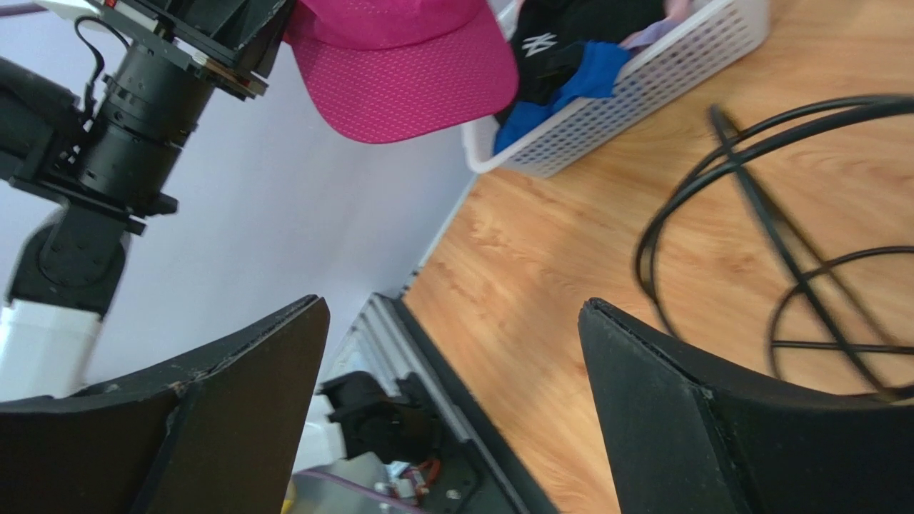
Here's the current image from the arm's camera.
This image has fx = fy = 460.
Is the straight-line separation between the light pink hat and the gripper's fingertips more than 59 cm?
Options: No | Yes
No
Seen from the wrist camera, is moving the light pink hat toward the white basket at <722, 33> a move to the right or to the left?
Options: right | left
right
do the fingertips overshoot the white basket at <722, 33> when the gripper goes 56 cm forward?
Options: No | Yes
Yes
